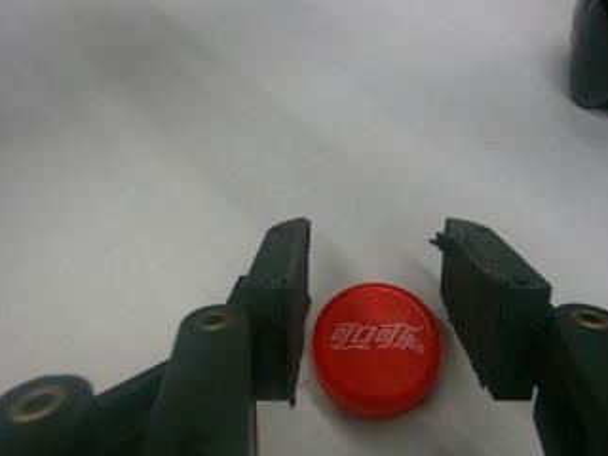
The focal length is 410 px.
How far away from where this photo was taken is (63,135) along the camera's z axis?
16.0 cm

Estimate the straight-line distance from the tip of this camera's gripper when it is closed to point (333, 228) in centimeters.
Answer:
1.7

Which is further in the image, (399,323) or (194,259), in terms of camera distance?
(194,259)

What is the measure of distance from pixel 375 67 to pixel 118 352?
0.428ft

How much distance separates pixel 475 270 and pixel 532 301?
1.3cm

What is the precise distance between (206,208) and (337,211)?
4.2cm

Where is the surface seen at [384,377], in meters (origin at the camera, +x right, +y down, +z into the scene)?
(0.015, 0.028, 0.077)

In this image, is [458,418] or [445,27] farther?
[445,27]

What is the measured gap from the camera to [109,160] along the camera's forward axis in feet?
0.493

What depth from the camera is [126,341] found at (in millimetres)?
114

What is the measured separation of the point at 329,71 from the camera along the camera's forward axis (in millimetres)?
161

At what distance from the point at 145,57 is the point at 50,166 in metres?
0.061

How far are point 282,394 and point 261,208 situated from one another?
70 millimetres

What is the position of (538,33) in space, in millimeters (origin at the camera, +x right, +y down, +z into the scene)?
(95, -79, 158)

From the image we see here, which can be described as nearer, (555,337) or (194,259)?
(555,337)

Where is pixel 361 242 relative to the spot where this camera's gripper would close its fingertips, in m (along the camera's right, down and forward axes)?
(-0.002, -0.002, 0.008)

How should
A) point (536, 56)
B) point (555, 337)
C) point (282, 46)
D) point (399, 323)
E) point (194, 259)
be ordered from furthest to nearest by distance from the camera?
point (282, 46), point (536, 56), point (194, 259), point (399, 323), point (555, 337)

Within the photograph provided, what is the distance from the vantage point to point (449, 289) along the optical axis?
8.8 cm

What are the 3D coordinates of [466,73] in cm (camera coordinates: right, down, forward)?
(6.1, -5.9, 15.1)

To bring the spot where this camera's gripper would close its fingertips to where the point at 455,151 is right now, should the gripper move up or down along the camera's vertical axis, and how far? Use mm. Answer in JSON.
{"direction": "up", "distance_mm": 32}

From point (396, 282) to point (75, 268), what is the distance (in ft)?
0.310

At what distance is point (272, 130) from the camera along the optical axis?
0.486 ft

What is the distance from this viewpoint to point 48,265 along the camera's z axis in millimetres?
130

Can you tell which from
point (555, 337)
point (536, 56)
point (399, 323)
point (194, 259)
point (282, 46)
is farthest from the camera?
point (282, 46)

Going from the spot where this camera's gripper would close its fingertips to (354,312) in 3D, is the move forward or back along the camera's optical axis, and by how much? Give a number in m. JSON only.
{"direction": "back", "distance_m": 0.028}

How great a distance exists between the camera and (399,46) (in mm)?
164

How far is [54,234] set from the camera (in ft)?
0.447
